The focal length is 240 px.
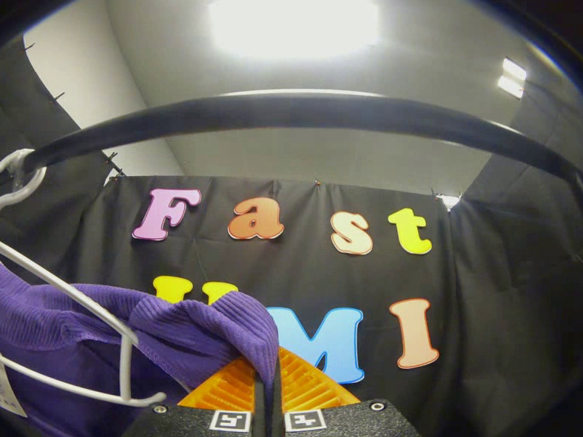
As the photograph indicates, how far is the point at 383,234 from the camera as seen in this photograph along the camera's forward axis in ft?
3.236

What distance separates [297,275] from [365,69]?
5.991 feet

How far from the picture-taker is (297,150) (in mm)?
2374

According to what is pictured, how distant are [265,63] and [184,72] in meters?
0.679

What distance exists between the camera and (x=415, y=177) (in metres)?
2.572

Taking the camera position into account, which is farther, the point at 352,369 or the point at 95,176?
the point at 95,176

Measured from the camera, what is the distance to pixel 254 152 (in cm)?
241.7

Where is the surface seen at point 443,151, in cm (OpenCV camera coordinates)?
(170.8, -87.8, 215.4)

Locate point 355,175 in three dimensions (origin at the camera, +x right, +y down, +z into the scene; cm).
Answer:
(75.2, -57.3, 266.2)

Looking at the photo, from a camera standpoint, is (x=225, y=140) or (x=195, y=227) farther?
(x=225, y=140)

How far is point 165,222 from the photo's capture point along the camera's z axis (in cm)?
93.4

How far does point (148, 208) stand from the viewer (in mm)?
977

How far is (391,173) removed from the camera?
2558 mm

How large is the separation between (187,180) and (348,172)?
1942mm

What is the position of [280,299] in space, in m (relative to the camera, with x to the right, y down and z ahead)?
(-0.033, 0.316, 0.775)

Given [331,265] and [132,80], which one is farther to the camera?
[132,80]

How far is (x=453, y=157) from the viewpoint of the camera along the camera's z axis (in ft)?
7.233

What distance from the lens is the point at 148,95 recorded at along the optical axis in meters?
1.616

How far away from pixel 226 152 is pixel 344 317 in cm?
223.6

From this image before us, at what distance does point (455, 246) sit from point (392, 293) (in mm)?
420

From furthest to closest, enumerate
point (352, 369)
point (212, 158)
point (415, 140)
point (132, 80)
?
1. point (212, 158)
2. point (415, 140)
3. point (132, 80)
4. point (352, 369)

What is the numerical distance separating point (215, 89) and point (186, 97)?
29.3 centimetres

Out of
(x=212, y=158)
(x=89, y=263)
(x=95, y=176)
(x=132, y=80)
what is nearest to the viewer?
(x=89, y=263)
